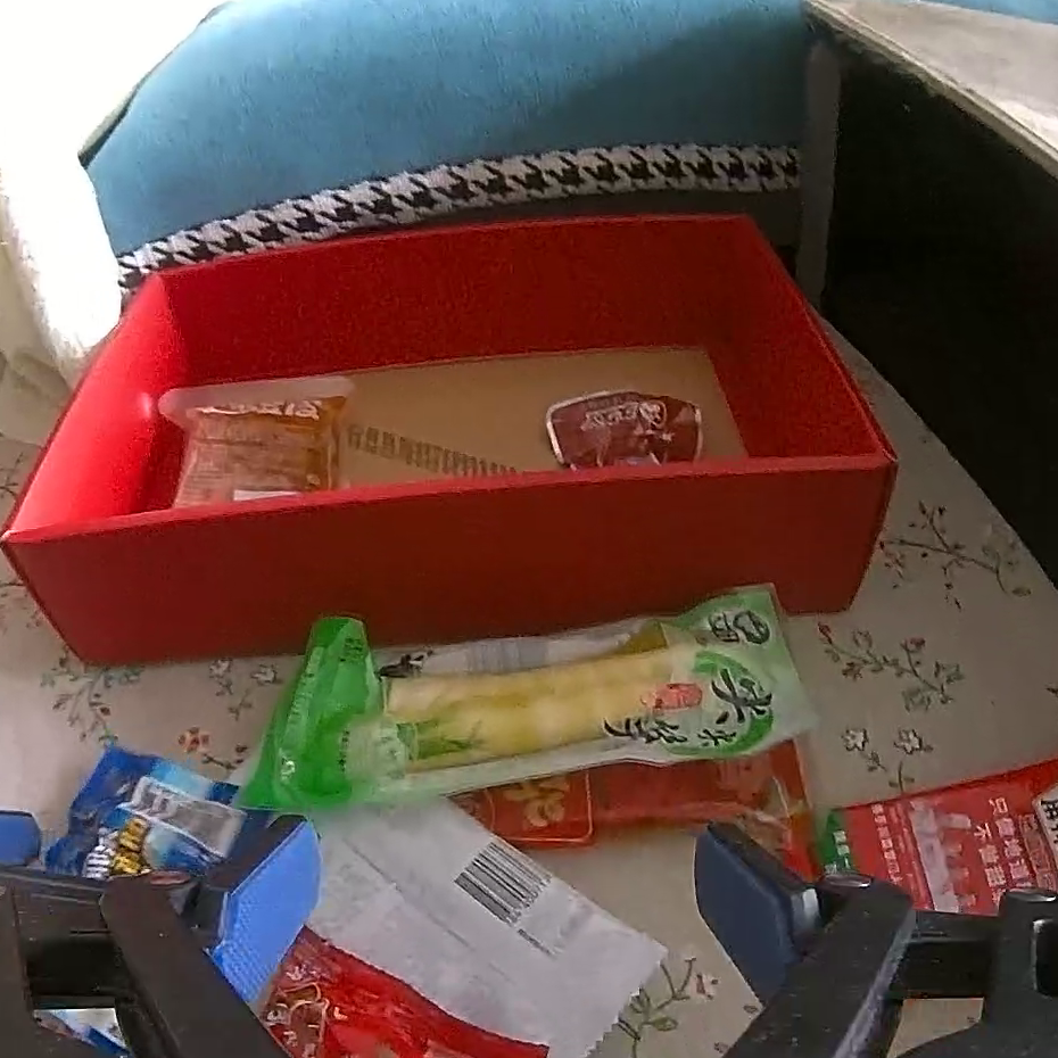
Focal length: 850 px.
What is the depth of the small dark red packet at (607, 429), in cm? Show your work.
Actual size ≈ 6.3 cm
Edges: (548, 433), (702, 424)
Size in pixels = sqrt((702 - 548)^2 + (433 - 424)^2) = 154 px
Distance = focal length * actual size / size in pixels = 850 * 6.3 / 154 = 34.8 cm
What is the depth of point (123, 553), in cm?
24.3
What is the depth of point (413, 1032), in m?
0.19
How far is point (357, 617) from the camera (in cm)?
27.0
